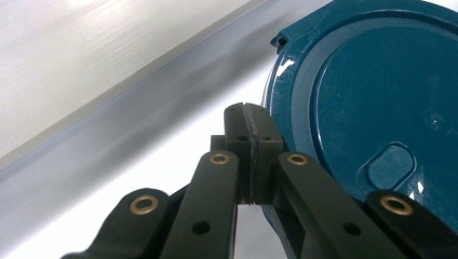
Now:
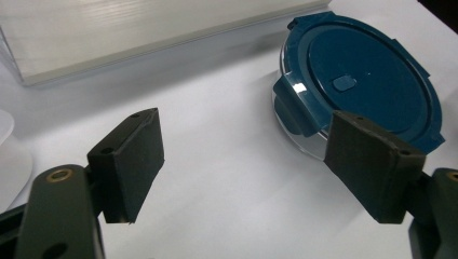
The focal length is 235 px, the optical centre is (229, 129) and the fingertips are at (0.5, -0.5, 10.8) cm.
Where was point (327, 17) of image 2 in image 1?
[346, 11]
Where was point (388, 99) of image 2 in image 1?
out of view
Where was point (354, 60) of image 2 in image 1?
[406, 102]
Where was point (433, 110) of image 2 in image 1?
out of view
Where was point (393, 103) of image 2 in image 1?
out of view
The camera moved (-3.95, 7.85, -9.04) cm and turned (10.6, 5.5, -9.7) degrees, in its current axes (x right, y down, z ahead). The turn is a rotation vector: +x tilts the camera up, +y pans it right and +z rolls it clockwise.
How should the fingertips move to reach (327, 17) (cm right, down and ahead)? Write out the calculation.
Same point in image 1: (346, 11)
Lens distortion: small
Without the rotation = (346, 11) rotated by (-10.6, -5.5, 9.7) degrees = (326, 82)
Shift in y = 82 - 17 = 65 px
Pixels from centre = 82 - 129 = -47 px
Depth = (focal length * move down - pixels from centre * move ahead) / shift = (235 * 7.85 - (-47) * (-9.04)) / 65 = (1844.75 - 424.88) / 65 = 1419.87 / 65 = 21.8 cm
Right of the camera ≈ 9.2 cm
Down from the camera ≈ -10.5 cm
From the fingertips = (right, down, depth) - fingertips = (9.2, -10.5, 21.8) - (0.5, -0.5, 10.8) = (8.7, -10.0, 11.0) cm
Would the fingertips close on that exact spot? no
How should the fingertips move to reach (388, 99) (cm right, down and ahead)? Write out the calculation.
Same point in image 1: out of view, so can't triangulate
Depth by eye ≈ 18.9 cm
Right of the camera = (x - centre x) * depth / focal length = (388 - 229) * 18.9 / 235 = 12.8 cm
Down from the camera = (y - centre y) * depth / focal length = (99 - 129) * 18.9 / 235 = -2.4 cm
From the fingertips = (right, down, depth) - fingertips = (12.8, -2.4, 18.9) - (0.5, -0.5, 10.8) = (12.3, -1.9, 8.1) cm
Would the fingertips close on that exact spot? no
